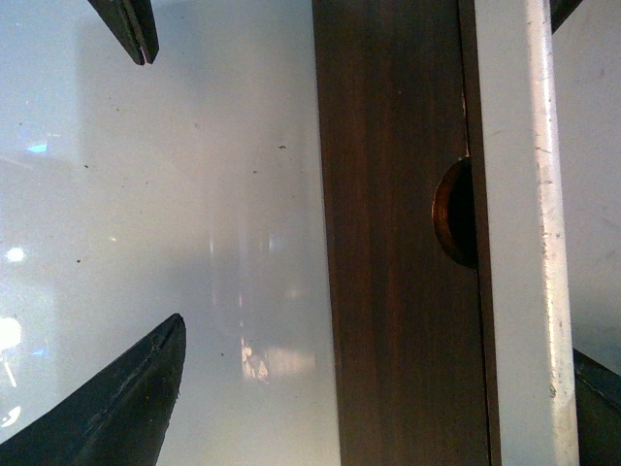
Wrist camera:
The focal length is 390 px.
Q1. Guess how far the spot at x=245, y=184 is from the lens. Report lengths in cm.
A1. About 22.4 cm from the camera.

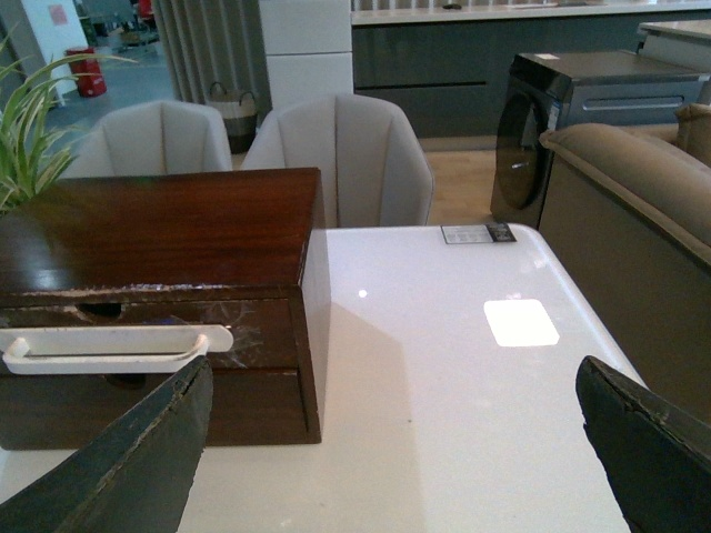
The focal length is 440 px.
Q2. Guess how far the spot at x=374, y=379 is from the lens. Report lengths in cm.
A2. About 56.2 cm from the camera.

